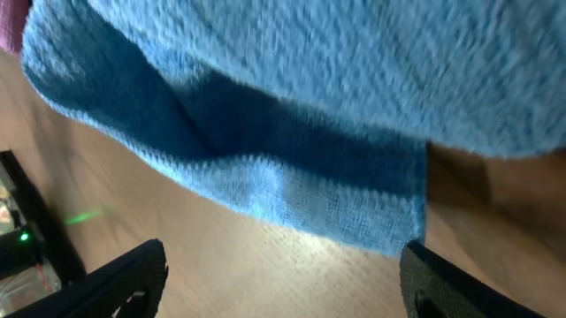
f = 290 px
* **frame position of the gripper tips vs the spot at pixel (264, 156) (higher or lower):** lower
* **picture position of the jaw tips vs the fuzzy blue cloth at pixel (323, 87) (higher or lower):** lower
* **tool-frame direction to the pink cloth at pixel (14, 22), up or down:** up
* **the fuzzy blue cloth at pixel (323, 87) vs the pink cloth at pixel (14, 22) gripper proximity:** the fuzzy blue cloth
